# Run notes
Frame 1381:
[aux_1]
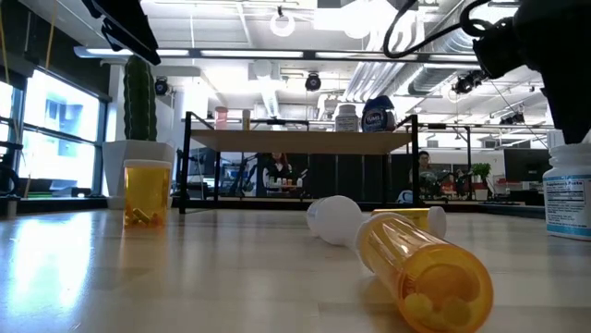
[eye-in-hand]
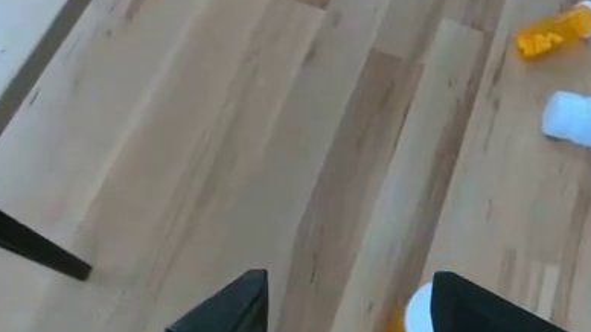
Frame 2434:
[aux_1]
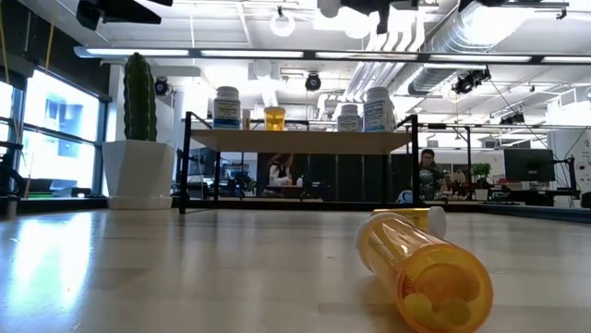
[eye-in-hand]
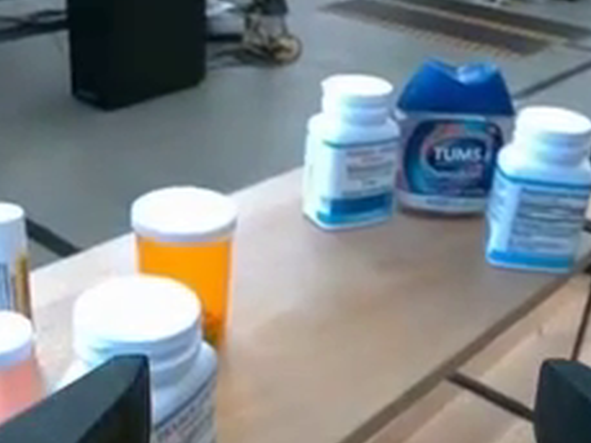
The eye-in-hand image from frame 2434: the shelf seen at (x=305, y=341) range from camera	389 millimeters
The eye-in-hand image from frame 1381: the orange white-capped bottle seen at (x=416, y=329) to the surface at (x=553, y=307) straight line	129 millimeters
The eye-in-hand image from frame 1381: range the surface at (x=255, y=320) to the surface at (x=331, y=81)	305 millimeters
